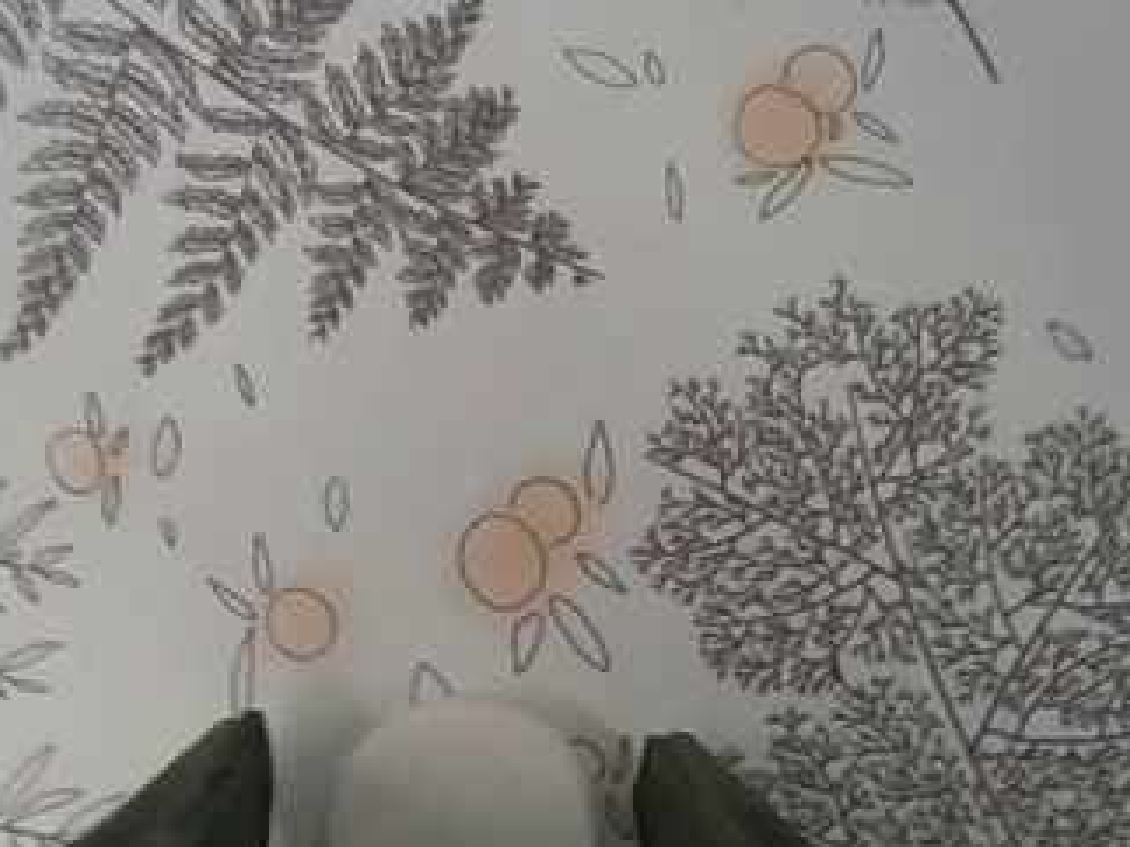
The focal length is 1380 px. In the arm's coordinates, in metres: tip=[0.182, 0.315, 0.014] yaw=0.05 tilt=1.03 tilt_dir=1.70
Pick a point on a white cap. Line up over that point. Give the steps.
White cap: pixel (460, 841)
Spot straight below the gripper: (456, 759)
Offset right in the picture ≈ 0.003 m
Offset up in the picture ≈ -0.008 m
Picture right, in the arm's axes = (cos(yaw), sin(yaw)) = (cos(0.05), sin(0.05)) = (0.999, 0.050)
Picture up, in the arm's axes = (-sin(yaw), cos(yaw)) = (-0.050, 0.999)
Move = offset right × picture right + offset up × picture up = 0.003 × (0.999, 0.050) + (-0.008) × (-0.050, 0.999) = (0.003, -0.008) m
Goal = tip + move = (0.182, 0.315) + (0.003, -0.008) = (0.185, 0.307) m
Distance to move = √(0.003² + (-0.008)²) = 0.009 m
Lined up before moving (within 0.02 m)? 0.009 < 0.02, so yes
